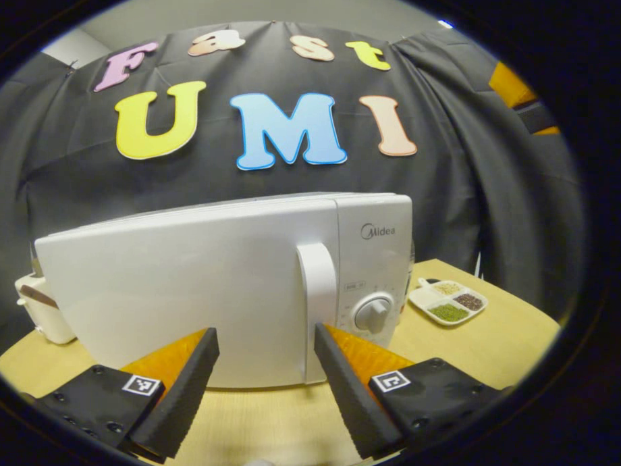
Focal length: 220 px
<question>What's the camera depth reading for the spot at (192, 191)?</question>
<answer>56.0 cm</answer>
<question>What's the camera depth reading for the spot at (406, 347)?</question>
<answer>31.5 cm</answer>
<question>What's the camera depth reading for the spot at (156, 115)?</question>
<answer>49.3 cm</answer>
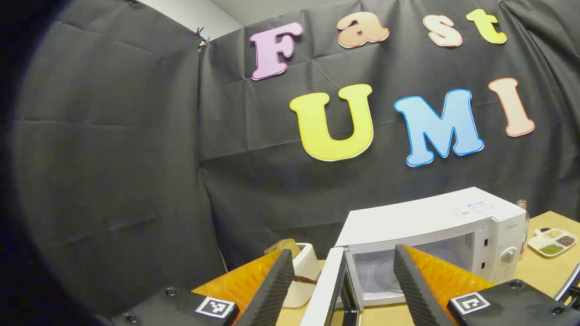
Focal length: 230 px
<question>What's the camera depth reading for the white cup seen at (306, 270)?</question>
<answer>62.9 cm</answer>
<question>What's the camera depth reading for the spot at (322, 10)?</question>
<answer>99.6 cm</answer>
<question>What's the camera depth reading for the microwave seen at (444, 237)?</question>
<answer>35.8 cm</answer>
